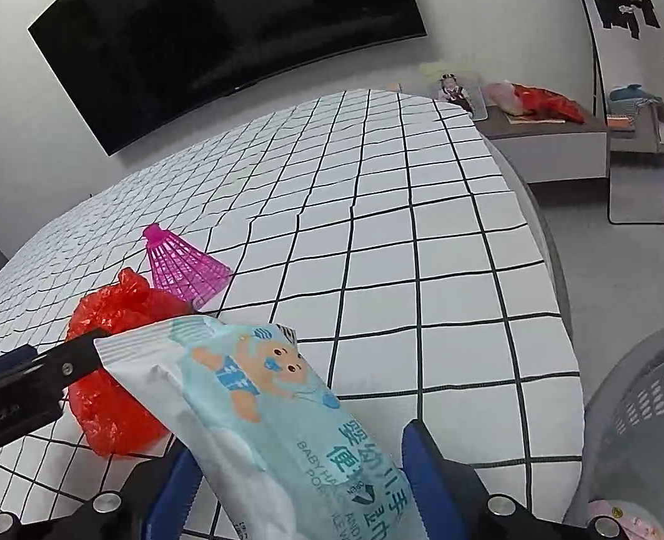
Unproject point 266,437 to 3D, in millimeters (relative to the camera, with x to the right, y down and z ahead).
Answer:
(-17, 45, 95)

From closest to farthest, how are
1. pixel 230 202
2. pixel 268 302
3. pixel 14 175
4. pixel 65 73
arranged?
1. pixel 268 302
2. pixel 230 202
3. pixel 65 73
4. pixel 14 175

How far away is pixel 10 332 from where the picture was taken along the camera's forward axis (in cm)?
42.9

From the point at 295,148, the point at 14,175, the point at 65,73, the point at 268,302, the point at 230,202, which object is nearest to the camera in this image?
the point at 268,302

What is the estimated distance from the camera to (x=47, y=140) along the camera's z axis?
1.514 metres

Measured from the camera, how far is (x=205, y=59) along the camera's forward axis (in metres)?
1.237

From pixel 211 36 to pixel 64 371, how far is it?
142.3 centimetres

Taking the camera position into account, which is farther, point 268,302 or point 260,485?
point 268,302

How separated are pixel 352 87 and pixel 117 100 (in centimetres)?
96.1

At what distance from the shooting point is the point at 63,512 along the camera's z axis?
0.169m

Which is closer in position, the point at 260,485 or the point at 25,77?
the point at 260,485

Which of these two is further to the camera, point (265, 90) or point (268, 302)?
point (265, 90)

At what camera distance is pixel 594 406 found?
15.4cm

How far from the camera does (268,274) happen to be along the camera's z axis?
283mm

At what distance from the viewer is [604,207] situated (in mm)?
1273

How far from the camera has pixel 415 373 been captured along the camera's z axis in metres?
0.178

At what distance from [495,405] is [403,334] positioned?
0.065 m

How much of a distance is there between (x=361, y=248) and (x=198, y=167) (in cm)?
42.5

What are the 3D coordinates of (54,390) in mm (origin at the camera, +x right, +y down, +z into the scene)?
(-98, 38, 105)

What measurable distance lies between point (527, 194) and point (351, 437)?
0.800ft

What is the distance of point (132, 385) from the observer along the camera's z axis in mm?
98

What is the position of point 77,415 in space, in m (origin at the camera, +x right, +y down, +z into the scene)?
(-0.167, 0.089, 0.197)

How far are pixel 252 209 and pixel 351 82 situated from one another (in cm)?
115.2
